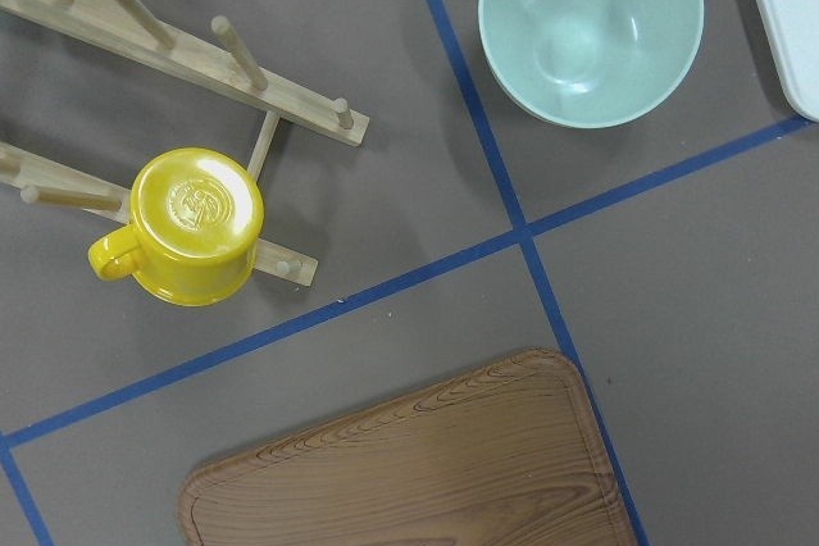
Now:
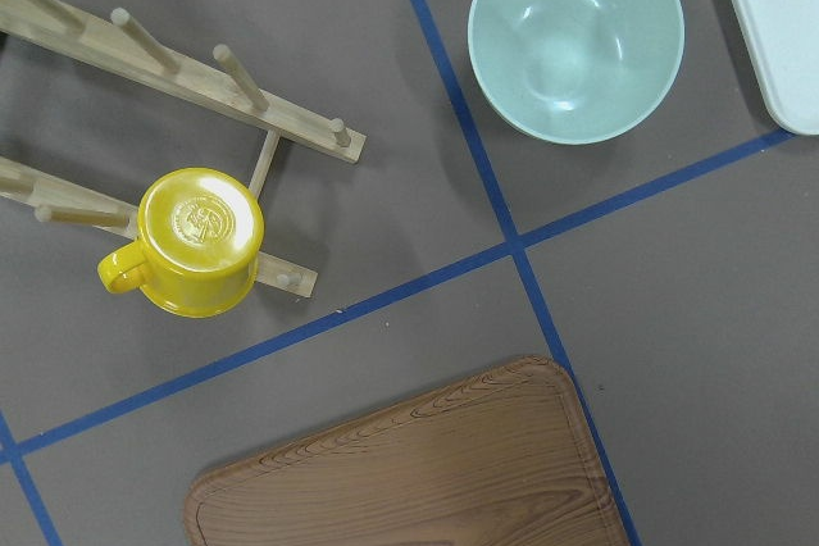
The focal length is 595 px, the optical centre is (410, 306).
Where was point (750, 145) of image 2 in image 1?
[766, 132]
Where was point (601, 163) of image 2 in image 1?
[613, 149]
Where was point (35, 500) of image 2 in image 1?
[23, 494]
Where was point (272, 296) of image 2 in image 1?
[270, 285]
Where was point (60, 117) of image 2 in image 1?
[49, 95]
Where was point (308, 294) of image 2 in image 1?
[308, 282]
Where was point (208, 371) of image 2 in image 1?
[203, 361]
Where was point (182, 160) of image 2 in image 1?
[178, 142]
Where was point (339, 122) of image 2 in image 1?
[342, 102]
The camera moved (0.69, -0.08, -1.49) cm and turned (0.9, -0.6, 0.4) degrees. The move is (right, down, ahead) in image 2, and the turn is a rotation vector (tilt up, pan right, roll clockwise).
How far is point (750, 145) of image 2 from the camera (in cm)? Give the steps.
Same point in image 1: (766, 132)
Lens distortion: small
Corrected for the turn = (766, 132) rotated by (-0.9, 0.6, -0.4) degrees = (772, 139)
Parallax in x = 772 - 750 = 22 px
Pixels from centre = 772 - 410 = 362 px
Depth = (focal length * move right - pixels from centre * move ahead) / parallax = (595 * 0.69 - 362 * (-1.49)) / 22 = (410.55 - (-539.38)) / 22 = 949.93 / 22 = 43.2 cm
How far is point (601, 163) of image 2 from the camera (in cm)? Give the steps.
Same point in image 1: (613, 149)
Lens distortion: small
Corrected for the turn = (613, 149) rotated by (-0.9, 0.6, -0.4) degrees = (618, 157)
Parallax in x = 618 - 601 = 17 px
Pixels from centre = 618 - 410 = 208 px
Depth = (focal length * move right - pixels from centre * move ahead) / parallax = (595 * 0.69 - 208 * (-1.49)) / 17 = (410.55 - (-309.92)) / 17 = 720.47 / 17 = 42.4 cm
